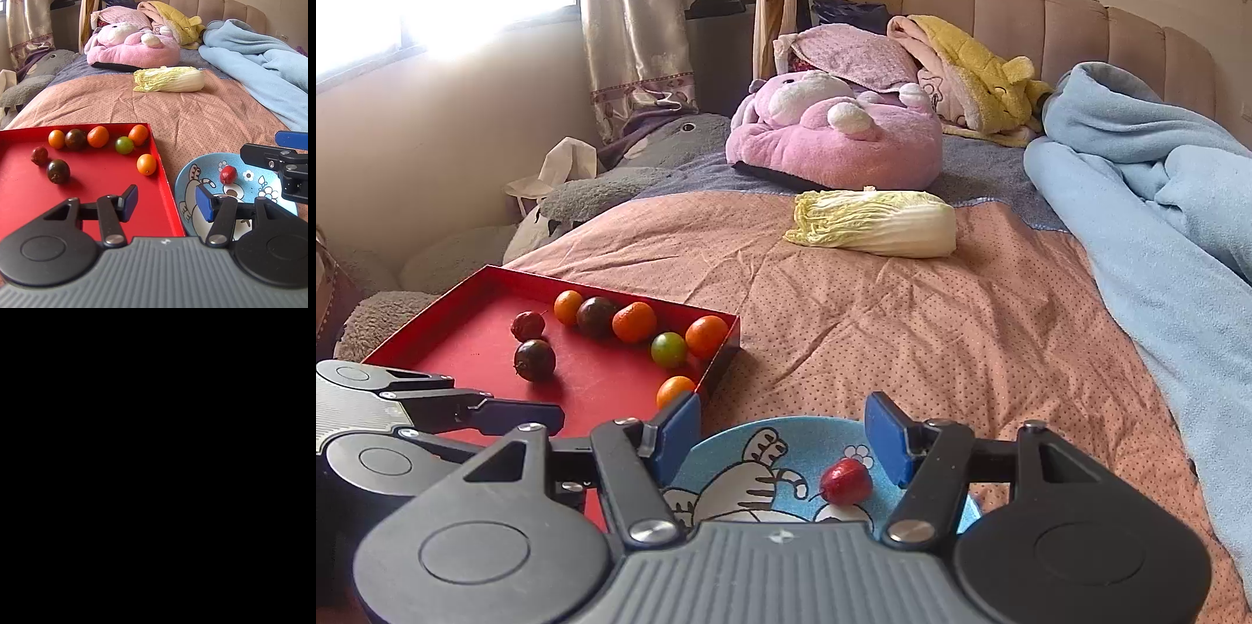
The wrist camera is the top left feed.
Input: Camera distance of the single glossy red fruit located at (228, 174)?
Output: 26.5 cm
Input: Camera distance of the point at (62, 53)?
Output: 105.2 cm
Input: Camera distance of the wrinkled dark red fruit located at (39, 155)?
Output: 24.7 cm
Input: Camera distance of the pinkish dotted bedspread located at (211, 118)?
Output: 40.3 cm
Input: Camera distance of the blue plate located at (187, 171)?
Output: 26.8 cm
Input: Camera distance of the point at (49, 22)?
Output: 92.5 cm
